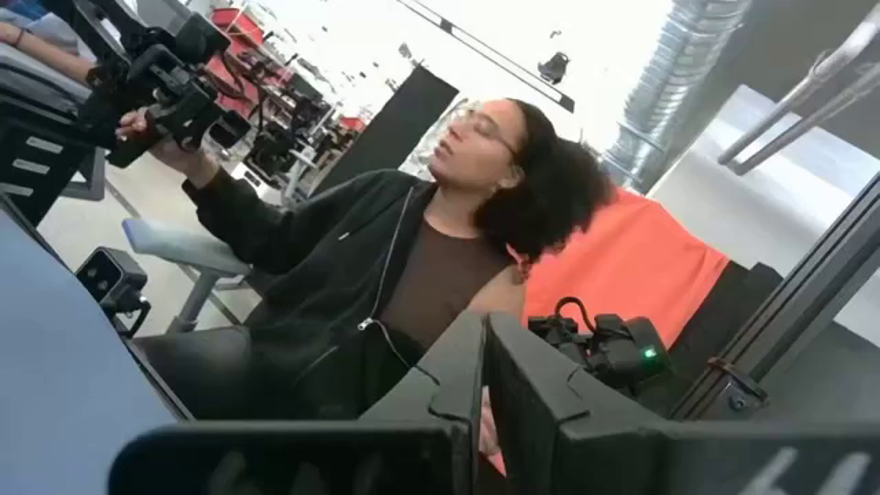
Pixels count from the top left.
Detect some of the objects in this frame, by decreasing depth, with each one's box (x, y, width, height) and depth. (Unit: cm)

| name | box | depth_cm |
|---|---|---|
| silver ventilation duct | [602, 0, 149, 191] | 236.5 |
| red fabric sheet | [524, 190, 205, 158] | 107.7 |
| grey chair | [122, 219, 130, 114] | 73.7 |
| black zip jacket | [184, 170, 252, 249] | 72.1 |
| small black camera | [76, 248, 75, 90] | 41.1 |

